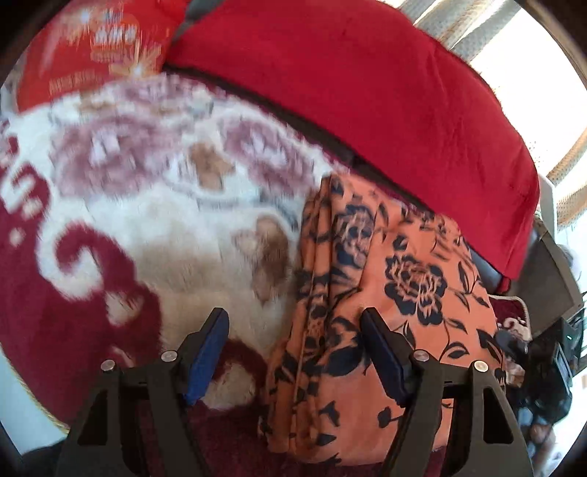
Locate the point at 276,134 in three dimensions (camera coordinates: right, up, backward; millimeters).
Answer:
(-19, 147, -262)

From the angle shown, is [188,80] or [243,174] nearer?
[243,174]

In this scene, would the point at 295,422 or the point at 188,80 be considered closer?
the point at 295,422

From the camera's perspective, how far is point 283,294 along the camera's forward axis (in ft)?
0.494

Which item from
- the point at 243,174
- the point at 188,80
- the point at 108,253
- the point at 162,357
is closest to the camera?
the point at 162,357

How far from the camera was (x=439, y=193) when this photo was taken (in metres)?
0.414

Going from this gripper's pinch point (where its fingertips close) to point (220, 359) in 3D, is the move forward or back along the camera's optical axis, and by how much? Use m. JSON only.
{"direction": "back", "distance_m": 0.027}

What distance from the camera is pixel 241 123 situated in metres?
0.228

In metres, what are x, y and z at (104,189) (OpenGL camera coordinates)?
(-0.121, 0.039, -0.105)

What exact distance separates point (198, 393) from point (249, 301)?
2.87 inches

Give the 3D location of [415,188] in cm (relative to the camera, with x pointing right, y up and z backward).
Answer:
(26.0, 12.9, -41.2)

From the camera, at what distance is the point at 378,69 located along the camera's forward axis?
35.4cm

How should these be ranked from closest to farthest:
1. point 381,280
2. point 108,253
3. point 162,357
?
point 162,357 → point 108,253 → point 381,280

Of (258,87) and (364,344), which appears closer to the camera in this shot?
(364,344)

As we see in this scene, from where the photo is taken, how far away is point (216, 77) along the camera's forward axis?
33.9 centimetres

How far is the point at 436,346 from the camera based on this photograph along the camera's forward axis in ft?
0.371

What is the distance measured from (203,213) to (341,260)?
0.311ft

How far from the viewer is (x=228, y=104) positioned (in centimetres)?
25.6

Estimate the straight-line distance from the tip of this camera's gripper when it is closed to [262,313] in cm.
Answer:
1.8

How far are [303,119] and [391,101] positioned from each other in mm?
202

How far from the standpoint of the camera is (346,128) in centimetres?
38.3

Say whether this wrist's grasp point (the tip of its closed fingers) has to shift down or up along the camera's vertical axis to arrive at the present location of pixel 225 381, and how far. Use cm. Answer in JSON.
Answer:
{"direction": "down", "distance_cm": 3.3}

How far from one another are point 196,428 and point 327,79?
1.730ft

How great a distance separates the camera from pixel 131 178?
12.0 centimetres

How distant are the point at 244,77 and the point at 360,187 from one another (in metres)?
0.349

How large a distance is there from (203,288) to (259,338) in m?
0.044

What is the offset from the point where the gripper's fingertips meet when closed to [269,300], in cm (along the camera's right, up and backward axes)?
(-1.3, 0.2, -1.1)
